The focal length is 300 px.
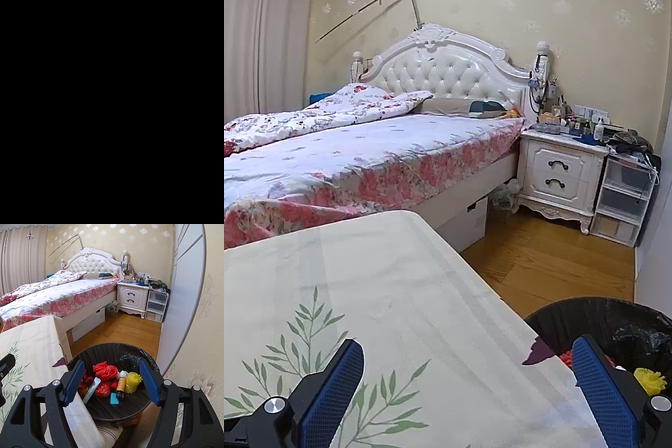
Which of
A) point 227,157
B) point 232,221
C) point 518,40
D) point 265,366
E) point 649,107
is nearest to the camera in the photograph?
point 265,366

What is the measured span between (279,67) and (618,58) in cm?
302.7

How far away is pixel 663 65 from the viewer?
1.451 metres

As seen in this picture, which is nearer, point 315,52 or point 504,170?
point 504,170

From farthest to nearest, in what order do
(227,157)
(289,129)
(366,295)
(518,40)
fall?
(518,40), (289,129), (227,157), (366,295)

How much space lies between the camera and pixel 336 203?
2.397ft

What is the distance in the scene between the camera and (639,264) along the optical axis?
4.602 ft

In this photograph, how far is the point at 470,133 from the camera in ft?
4.457

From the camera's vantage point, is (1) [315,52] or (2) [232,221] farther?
(1) [315,52]

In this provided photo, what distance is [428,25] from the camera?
2.139 meters

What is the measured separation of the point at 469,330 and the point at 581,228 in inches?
68.37

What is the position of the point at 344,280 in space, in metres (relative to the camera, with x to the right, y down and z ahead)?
(-0.110, 0.057, 0.302)

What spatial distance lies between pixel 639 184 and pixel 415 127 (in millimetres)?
1313

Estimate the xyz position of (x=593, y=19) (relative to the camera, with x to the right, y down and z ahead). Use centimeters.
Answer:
(97.6, -150.5, 158.7)

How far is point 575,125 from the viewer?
5.945 feet

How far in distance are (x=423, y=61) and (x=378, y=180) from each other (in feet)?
6.237

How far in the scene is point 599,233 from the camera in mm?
1751

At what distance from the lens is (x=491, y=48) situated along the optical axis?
1985 millimetres

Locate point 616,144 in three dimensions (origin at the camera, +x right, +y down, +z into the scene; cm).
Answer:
(99.1, -51.0, 154.8)

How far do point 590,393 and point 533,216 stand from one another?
1933 mm

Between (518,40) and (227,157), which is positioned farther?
(518,40)

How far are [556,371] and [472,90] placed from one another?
2269mm

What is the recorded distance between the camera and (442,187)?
1.167 metres
